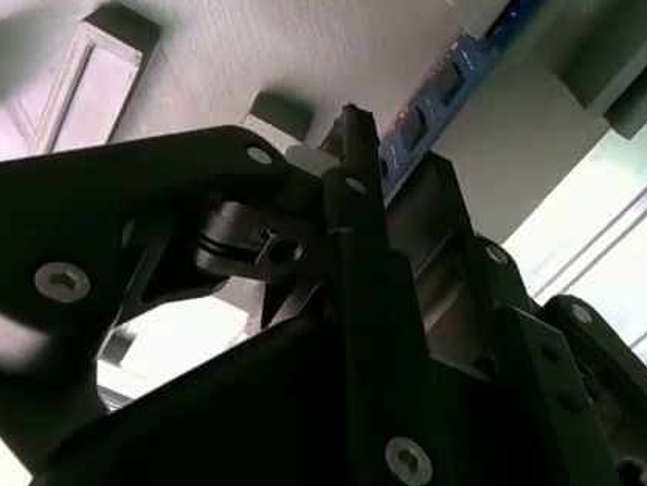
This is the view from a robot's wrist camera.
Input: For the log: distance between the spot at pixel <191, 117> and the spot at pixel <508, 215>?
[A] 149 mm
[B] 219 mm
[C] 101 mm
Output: C
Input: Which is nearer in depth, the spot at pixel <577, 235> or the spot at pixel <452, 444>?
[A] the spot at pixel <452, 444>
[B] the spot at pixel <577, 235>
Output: A
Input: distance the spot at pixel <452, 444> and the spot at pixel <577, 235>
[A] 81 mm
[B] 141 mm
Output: B
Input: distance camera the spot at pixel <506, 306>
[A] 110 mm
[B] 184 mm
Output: A
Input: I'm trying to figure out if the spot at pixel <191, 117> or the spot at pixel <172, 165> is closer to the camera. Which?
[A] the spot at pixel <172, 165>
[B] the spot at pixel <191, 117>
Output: A
